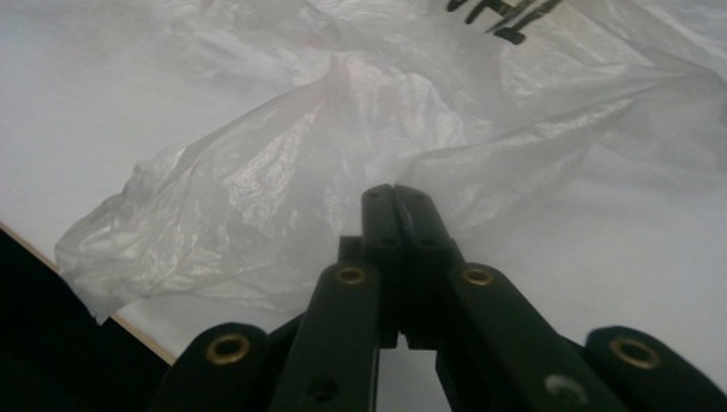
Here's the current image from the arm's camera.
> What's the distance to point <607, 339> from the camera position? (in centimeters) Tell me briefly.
6.1 cm, roughly.
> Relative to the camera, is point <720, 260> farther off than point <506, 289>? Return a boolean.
true
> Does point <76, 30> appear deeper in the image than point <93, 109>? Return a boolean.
true
